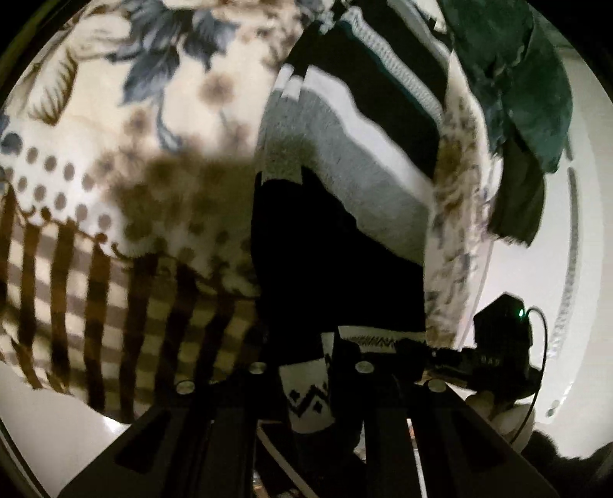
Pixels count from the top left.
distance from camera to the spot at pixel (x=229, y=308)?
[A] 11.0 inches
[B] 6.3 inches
B
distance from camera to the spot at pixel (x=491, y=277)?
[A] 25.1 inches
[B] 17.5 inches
A
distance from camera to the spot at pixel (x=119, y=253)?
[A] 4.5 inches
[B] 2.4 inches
A
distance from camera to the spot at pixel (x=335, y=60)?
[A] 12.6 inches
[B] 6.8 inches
B
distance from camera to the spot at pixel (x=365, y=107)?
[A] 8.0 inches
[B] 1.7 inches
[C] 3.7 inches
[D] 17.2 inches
A
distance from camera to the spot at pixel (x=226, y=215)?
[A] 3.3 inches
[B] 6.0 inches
B
